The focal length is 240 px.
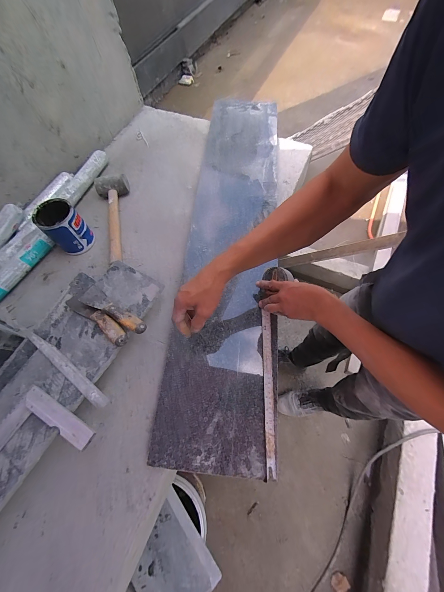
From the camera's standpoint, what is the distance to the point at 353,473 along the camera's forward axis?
1091mm

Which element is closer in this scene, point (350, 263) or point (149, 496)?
point (149, 496)

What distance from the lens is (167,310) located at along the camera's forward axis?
0.634 m

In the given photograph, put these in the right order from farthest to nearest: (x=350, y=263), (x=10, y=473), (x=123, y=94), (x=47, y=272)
1. (x=350, y=263)
2. (x=123, y=94)
3. (x=47, y=272)
4. (x=10, y=473)

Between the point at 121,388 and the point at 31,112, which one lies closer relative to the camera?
the point at 121,388

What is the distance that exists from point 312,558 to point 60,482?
1106mm

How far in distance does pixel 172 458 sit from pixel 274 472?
0.200m

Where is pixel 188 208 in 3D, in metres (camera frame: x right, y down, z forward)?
(-0.111, -0.293, 0.793)

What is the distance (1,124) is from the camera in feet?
2.092

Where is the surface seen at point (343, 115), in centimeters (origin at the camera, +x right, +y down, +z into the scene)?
(79.1, -117.2, 154.6)

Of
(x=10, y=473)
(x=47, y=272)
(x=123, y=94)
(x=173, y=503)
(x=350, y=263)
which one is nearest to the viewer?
(x=10, y=473)

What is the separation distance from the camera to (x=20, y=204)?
721 mm

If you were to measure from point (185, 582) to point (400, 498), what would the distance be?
80.6cm

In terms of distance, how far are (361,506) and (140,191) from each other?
5.159 ft

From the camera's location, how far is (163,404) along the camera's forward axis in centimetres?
51.6

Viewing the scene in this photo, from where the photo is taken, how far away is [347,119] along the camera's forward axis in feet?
4.958

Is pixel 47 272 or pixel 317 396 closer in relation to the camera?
pixel 47 272

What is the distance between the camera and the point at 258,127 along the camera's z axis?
3.079 ft

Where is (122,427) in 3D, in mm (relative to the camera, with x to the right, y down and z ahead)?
(-215, 284, 516)

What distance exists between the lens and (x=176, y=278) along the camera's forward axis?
2.207 ft

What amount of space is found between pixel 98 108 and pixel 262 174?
66.8 centimetres

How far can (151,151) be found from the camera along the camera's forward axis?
93.5 cm

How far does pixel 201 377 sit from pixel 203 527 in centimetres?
63.0
